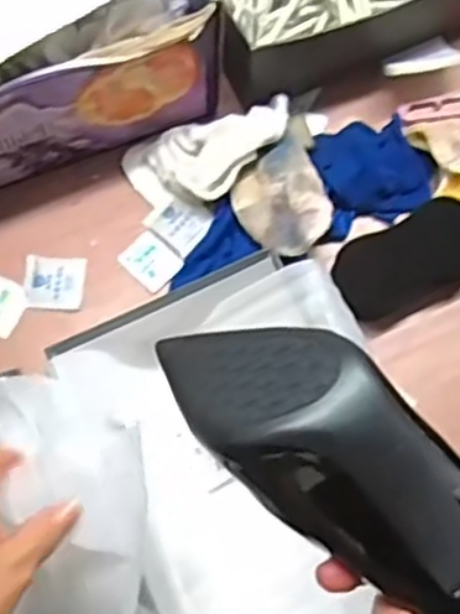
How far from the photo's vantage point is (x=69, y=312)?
668 millimetres

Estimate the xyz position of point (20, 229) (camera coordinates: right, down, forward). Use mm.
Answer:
(-184, -68, 722)

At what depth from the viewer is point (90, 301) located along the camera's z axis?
67.2 cm

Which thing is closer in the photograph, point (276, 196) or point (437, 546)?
point (437, 546)

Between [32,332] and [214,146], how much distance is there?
213 millimetres

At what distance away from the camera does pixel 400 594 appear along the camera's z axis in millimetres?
353

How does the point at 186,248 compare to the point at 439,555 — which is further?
the point at 186,248

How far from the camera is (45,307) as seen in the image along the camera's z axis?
670mm

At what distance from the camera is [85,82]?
60.8 centimetres

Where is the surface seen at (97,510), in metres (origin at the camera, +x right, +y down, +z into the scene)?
(-0.072, 0.110, 0.448)

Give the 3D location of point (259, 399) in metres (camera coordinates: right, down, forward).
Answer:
(0.013, 0.041, 0.363)

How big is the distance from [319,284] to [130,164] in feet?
0.743

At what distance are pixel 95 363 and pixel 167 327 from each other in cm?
6.0

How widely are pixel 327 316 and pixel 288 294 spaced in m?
0.037

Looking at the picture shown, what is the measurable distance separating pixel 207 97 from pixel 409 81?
0.647ft

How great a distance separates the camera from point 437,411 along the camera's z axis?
645 millimetres

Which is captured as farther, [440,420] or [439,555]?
[440,420]

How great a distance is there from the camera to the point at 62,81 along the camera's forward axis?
0.598m

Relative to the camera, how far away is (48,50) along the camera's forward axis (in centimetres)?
58.2

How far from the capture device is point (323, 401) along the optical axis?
356 millimetres

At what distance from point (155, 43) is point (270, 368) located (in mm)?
318
